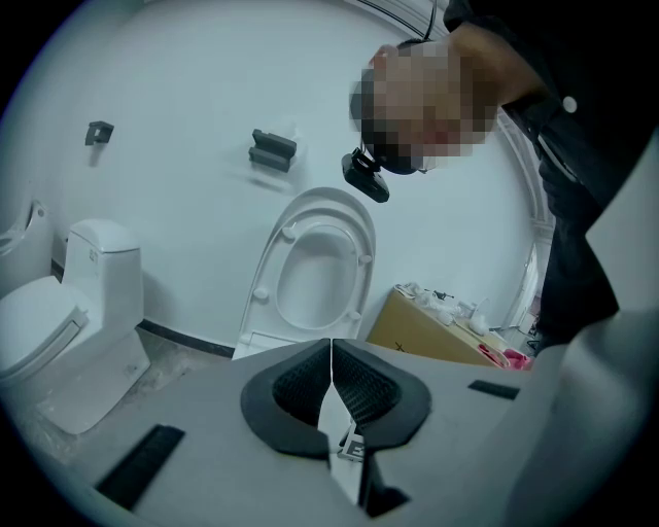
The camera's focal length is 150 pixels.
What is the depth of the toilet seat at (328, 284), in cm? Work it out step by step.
Actual size: about 35.9 cm
Endpoints: (258, 267), (366, 294)
Apparent size = sqrt((366 - 258)^2 + (294 - 267)^2) = 111 px
Depth = focal length * actual size / apparent size = 150 * 35.9 / 111 = 48.5 cm
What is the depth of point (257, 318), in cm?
44.0
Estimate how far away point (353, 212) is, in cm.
51.2
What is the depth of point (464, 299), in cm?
114.6
